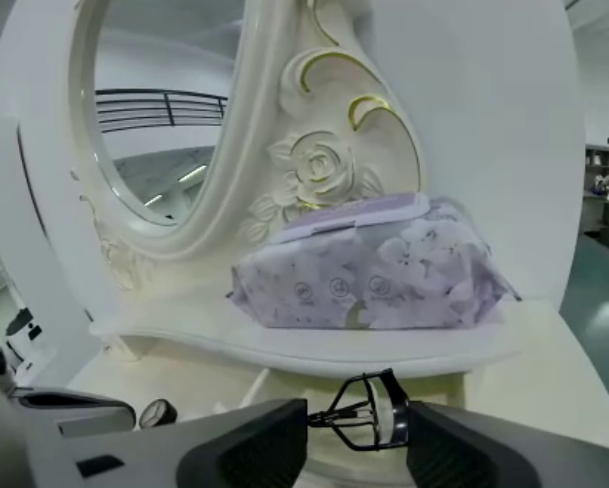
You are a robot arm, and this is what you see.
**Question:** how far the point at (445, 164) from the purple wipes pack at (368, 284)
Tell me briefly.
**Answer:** 16.6 centimetres or so.

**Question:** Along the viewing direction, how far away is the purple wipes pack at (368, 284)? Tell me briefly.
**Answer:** Estimated at 11.0 centimetres.

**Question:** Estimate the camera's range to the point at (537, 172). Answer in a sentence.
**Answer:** It's roughly 15.1 centimetres from the lens.

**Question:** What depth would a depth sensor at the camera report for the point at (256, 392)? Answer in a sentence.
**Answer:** The point at (256, 392) sits about 13.3 centimetres away.

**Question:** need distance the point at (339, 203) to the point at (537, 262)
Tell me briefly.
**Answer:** Around 24.0 centimetres.

